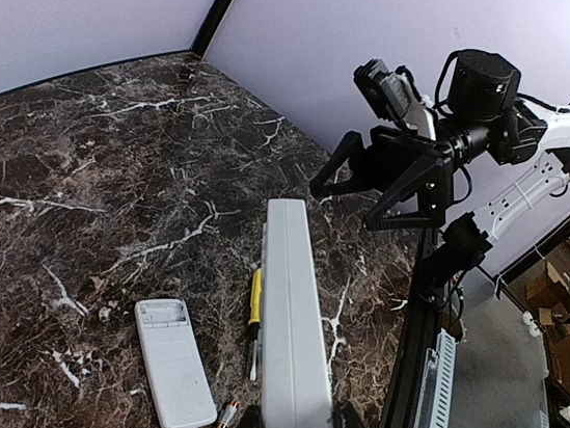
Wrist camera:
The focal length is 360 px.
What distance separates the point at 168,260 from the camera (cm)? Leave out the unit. 39.4
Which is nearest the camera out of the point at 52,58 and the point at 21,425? point at 21,425
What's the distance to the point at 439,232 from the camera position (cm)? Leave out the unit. 83.7
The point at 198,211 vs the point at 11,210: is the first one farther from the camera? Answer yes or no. yes
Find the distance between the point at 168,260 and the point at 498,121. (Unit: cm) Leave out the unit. 40.1
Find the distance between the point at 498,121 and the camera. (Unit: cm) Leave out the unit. 32.9
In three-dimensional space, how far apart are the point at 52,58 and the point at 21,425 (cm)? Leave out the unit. 55.3
